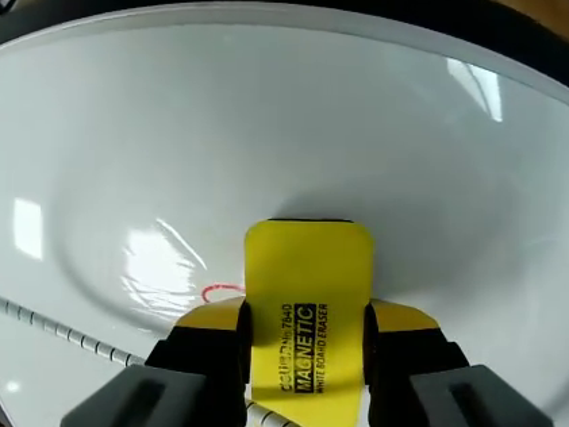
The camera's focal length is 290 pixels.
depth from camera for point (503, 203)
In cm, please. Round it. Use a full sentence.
In this image, the depth of point (503, 203) is roughly 13 cm.

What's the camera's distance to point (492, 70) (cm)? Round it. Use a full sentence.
The distance between the camera and point (492, 70) comes out to 12 cm.

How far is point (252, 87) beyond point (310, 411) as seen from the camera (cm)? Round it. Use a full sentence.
Point (252, 87) is farther from the camera than point (310, 411) by 3 cm.

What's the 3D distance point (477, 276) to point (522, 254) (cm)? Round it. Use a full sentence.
The segment joining point (477, 276) and point (522, 254) has a length of 4 cm.

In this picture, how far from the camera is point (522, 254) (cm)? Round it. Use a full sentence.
From where the picture was taken, point (522, 254) is about 13 cm away.

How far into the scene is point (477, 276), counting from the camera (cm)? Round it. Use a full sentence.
From the lens, point (477, 276) is about 13 cm away.

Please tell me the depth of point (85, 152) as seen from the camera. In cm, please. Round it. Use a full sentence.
Point (85, 152) lies at roughly 14 cm from the camera.

